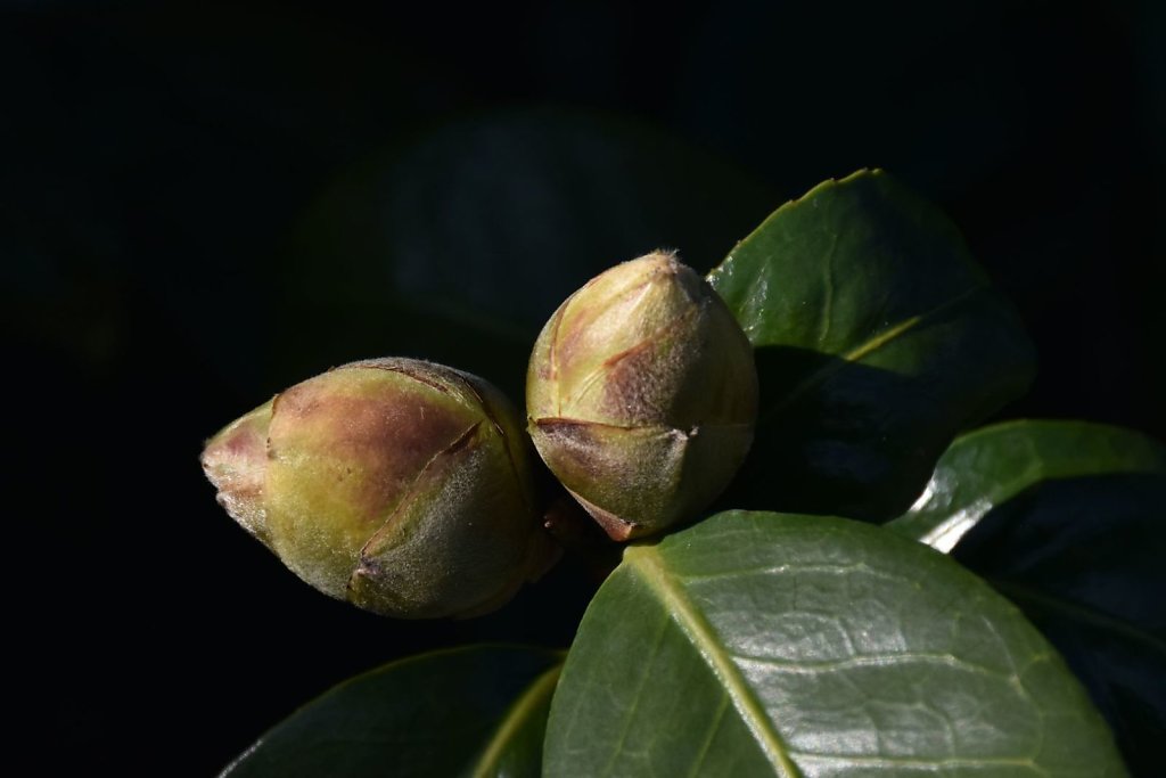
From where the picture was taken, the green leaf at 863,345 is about 17 centimetres away.
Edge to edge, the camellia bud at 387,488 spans 2 centimetres.
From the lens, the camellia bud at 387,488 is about 15 centimetres away.
